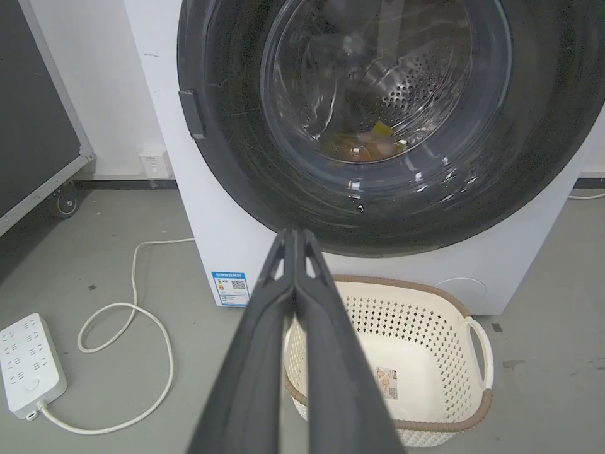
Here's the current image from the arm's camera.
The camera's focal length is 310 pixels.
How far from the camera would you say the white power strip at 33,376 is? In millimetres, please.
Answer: Depth: 589 mm.
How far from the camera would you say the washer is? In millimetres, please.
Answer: Depth: 448 mm.
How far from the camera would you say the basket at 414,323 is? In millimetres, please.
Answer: Depth: 595 mm.
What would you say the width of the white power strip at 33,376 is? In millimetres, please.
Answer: Approximately 112 mm.
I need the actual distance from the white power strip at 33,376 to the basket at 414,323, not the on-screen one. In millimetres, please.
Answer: Roughly 763 mm in a straight line.
